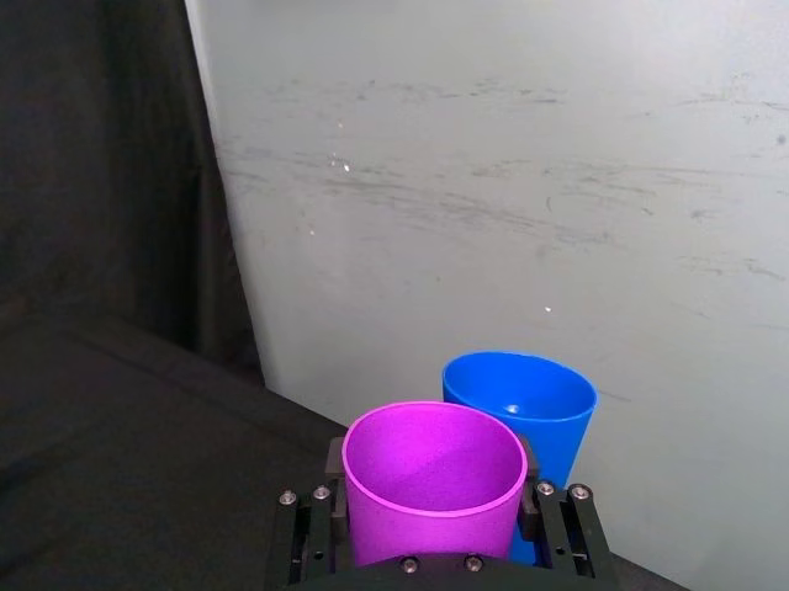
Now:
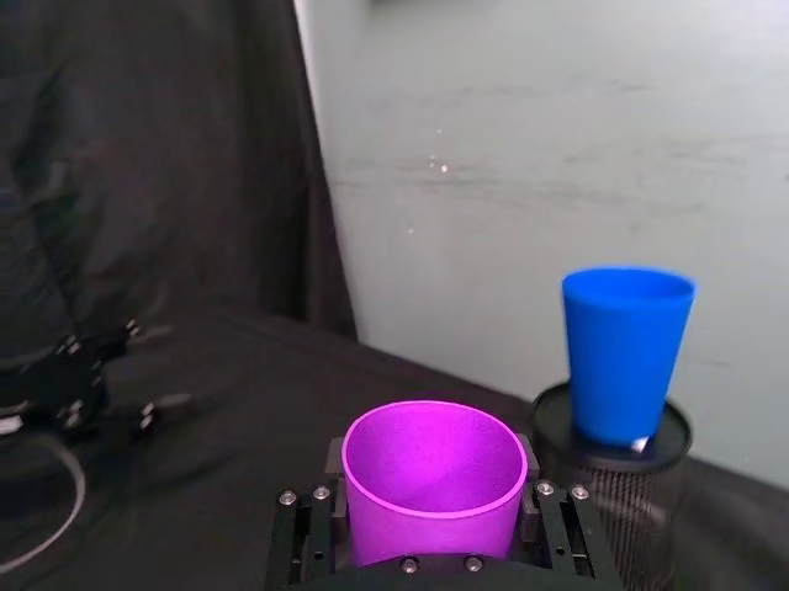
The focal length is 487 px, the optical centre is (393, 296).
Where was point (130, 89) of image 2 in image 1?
out of view
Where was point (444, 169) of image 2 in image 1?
[346, 168]
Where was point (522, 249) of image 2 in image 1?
[427, 264]
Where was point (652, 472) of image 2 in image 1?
out of view
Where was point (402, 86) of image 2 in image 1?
[300, 71]
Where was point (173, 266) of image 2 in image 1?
[19, 271]
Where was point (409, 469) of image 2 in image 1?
moved
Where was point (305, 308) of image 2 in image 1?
[195, 312]
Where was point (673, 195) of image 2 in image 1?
[582, 221]
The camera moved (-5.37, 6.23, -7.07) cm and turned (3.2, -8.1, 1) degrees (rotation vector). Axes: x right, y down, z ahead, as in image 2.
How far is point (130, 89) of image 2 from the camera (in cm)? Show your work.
Same point in image 1: out of view, so can't triangulate
Depth ≈ 71.2 cm
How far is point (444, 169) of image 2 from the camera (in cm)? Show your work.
Same point in image 1: (346, 168)
Lens distortion: small
Without the rotation = (346, 168) rotated by (-3.2, 8.1, -1) degrees = (413, 197)
Shift in x = 413 - 444 = -31 px
Pixels from centre = 413 - 393 = 20 px
Depth = (focal length × move right - pixels from centre × move ahead) / shift = (487 × (-5.37) - 20 × (-7.07)) / (-31) = (-2615.19 - (-141.4)) / (-31) = -2473.79 / (-31) = 79.8 cm
